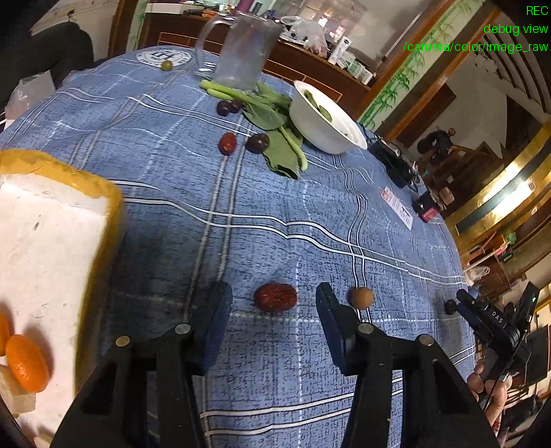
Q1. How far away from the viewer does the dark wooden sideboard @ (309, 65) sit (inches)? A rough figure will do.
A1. ~28 in

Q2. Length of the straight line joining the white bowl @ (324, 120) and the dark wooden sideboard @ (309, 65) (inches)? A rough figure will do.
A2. ~30 in

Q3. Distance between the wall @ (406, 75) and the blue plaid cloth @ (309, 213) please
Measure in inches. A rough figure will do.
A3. ~48 in

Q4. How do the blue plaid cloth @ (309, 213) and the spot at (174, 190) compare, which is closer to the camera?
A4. the spot at (174, 190)

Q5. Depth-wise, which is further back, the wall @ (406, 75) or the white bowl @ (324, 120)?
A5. the wall

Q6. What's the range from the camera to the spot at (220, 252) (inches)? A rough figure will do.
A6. ~5 in

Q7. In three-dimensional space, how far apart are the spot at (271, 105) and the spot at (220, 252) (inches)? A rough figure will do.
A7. ~11 in

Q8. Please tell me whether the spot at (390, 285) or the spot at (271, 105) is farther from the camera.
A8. the spot at (271, 105)

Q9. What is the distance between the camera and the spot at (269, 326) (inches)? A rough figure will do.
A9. ~6 in

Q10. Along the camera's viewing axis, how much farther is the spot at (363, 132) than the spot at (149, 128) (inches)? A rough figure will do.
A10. ~11 in

